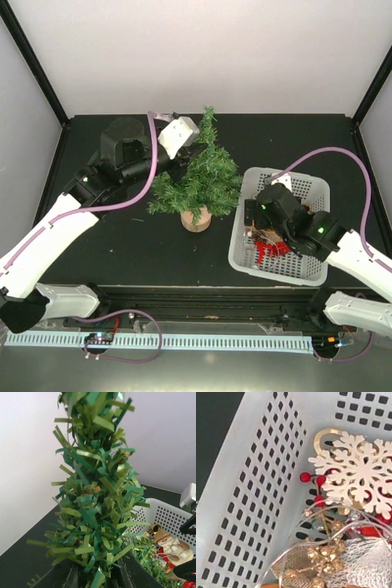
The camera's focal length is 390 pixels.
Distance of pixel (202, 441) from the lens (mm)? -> 350 millimeters
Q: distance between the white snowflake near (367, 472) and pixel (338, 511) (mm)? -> 38 millimeters
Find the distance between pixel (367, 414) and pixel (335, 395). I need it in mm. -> 31 millimeters
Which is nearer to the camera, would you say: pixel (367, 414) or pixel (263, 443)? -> pixel (263, 443)
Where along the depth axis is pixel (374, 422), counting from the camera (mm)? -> 323 millimeters
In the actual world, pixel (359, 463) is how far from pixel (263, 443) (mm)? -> 93 millimeters
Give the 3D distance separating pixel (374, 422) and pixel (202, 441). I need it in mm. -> 155 millimeters
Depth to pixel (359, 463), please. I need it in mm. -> 314 millimeters
